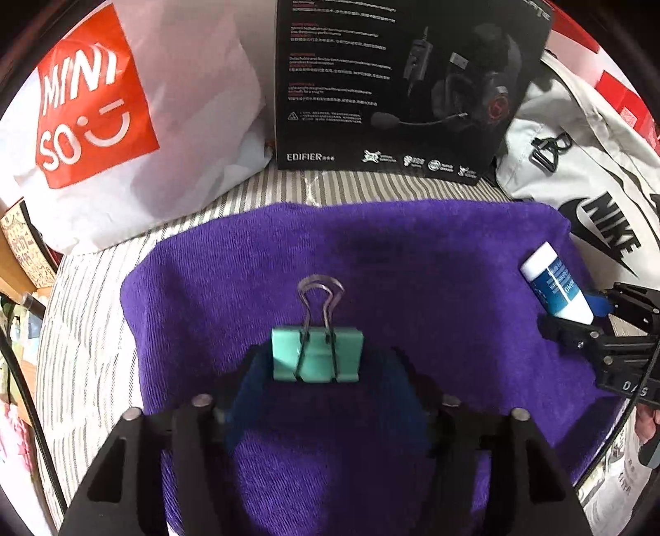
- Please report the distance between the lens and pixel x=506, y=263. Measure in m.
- Somewhere near 0.167 m.
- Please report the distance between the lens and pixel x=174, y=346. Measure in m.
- Somewhere near 0.099 m.
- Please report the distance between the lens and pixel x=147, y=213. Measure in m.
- Somewhere near 0.133 m.
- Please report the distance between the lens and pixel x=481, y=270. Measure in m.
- Somewhere near 0.161 m.
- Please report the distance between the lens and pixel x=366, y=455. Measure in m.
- Somewhere near 0.103 m.
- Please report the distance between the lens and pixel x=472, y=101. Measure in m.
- Somewhere near 0.139 m.
